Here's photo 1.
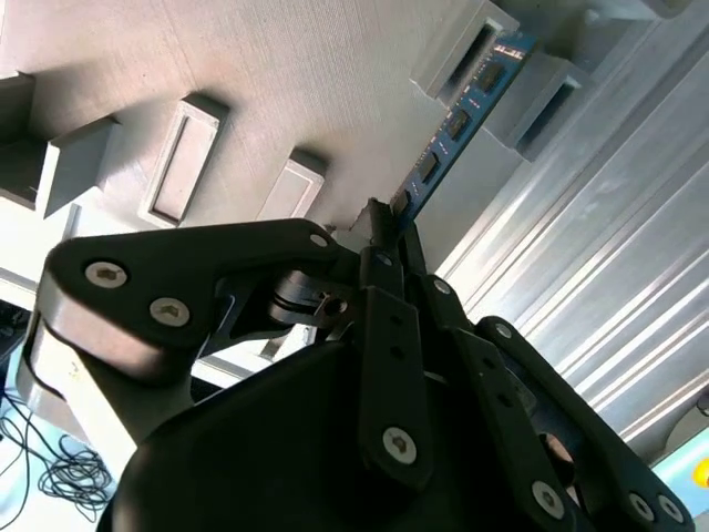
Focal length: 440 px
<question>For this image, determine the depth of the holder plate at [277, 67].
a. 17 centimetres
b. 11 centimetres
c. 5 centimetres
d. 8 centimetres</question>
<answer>a</answer>
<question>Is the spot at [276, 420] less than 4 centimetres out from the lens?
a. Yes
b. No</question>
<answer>b</answer>
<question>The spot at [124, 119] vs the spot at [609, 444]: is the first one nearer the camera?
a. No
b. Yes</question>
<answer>a</answer>
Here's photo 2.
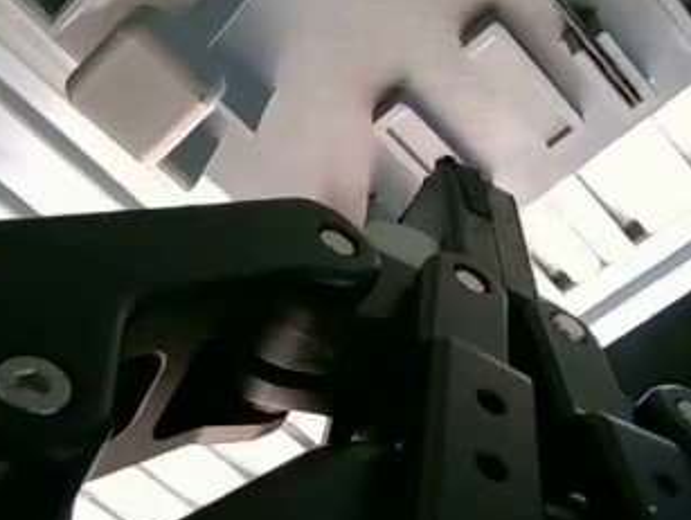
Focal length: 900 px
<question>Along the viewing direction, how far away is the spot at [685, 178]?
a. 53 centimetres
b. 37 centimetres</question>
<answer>b</answer>
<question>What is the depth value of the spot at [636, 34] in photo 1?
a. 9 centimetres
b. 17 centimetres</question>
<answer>b</answer>
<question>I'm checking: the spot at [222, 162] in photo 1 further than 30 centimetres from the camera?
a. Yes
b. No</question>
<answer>b</answer>
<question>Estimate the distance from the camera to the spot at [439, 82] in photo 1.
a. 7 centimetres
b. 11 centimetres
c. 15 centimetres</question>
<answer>c</answer>
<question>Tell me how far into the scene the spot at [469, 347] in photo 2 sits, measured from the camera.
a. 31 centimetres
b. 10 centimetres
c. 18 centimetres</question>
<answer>b</answer>
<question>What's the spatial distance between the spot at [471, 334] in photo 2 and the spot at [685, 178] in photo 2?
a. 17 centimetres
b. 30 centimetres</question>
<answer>b</answer>
